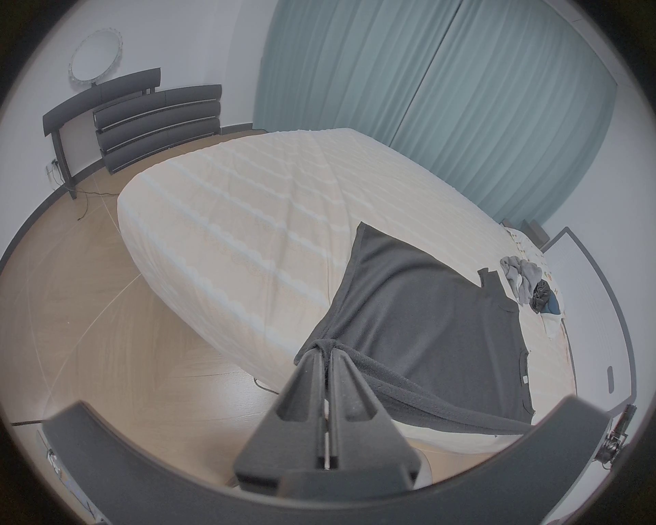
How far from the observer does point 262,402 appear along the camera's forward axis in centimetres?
44.2

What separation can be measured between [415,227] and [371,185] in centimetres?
19.5

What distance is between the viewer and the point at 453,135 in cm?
104.3

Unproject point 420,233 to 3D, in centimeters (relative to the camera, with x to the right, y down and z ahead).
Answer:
(25.1, -7.7, 44.0)

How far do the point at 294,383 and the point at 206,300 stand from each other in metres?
0.210

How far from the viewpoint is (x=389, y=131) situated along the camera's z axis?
126.3cm

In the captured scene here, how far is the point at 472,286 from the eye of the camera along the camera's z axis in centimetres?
37.3

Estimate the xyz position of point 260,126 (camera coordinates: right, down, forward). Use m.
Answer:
(-0.845, -1.711, 1.812)

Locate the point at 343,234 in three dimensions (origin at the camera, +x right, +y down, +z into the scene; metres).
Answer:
(0.030, -0.053, 0.332)

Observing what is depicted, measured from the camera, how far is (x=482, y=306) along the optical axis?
345 millimetres

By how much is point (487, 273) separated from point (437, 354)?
15.24 inches

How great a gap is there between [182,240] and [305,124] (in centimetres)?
196.6

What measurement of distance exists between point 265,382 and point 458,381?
378 mm

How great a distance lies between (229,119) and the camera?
152.1 cm

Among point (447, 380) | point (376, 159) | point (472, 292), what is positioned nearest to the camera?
point (447, 380)

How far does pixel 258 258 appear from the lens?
250mm

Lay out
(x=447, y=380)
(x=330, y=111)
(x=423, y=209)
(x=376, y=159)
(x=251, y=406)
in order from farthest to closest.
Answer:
(x=330, y=111), (x=376, y=159), (x=423, y=209), (x=251, y=406), (x=447, y=380)

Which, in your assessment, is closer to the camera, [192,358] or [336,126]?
[192,358]

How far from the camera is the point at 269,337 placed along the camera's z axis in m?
0.202

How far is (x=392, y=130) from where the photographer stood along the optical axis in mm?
1247

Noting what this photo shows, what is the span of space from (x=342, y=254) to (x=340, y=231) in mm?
56

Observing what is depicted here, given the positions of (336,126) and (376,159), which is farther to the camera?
(336,126)

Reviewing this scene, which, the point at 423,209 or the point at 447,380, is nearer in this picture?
the point at 447,380
